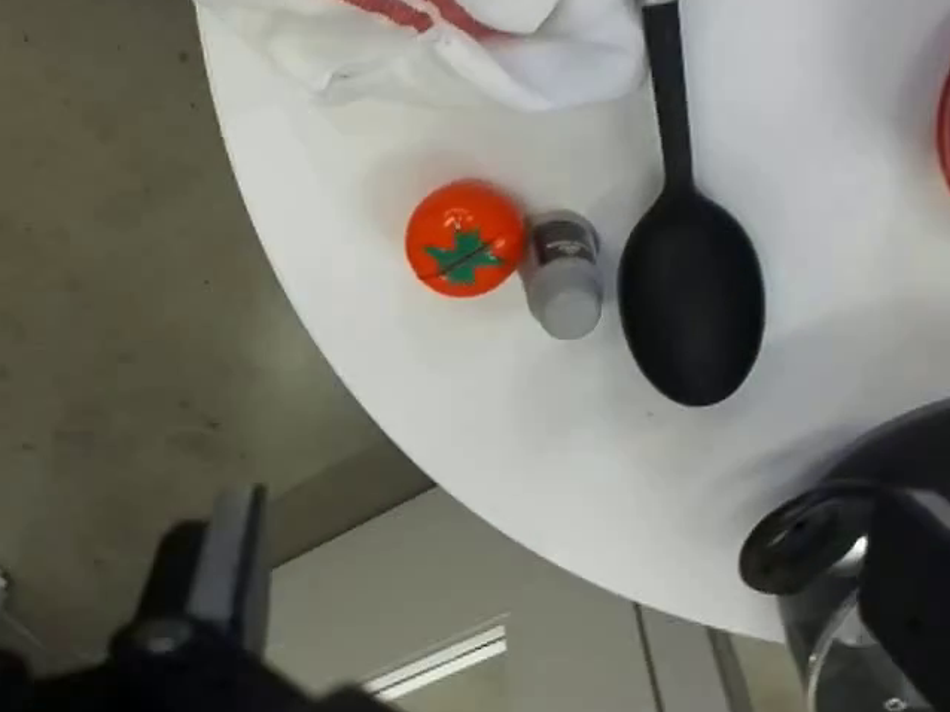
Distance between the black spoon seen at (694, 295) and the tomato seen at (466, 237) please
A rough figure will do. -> Roughly 12 centimeters.
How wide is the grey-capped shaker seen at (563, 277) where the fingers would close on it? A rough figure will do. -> Roughly 4 centimeters.
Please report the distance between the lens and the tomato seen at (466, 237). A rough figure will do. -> Roughly 54 centimeters.
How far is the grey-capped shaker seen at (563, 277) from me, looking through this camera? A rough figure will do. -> Roughly 52 centimeters.
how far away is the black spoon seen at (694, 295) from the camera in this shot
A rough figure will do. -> Roughly 54 centimeters.
